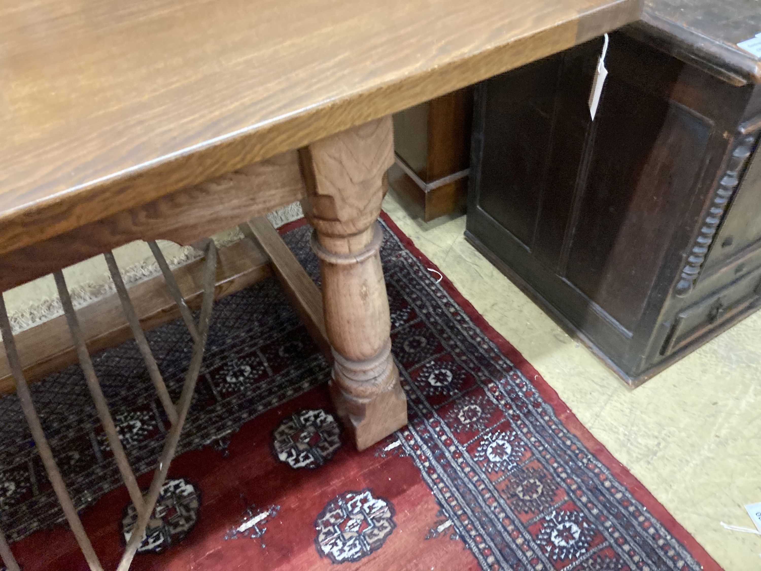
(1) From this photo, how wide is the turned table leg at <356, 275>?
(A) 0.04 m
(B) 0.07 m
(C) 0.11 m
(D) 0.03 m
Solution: C
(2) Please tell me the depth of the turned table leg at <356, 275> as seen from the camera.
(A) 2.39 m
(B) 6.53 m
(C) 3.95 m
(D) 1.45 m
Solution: D
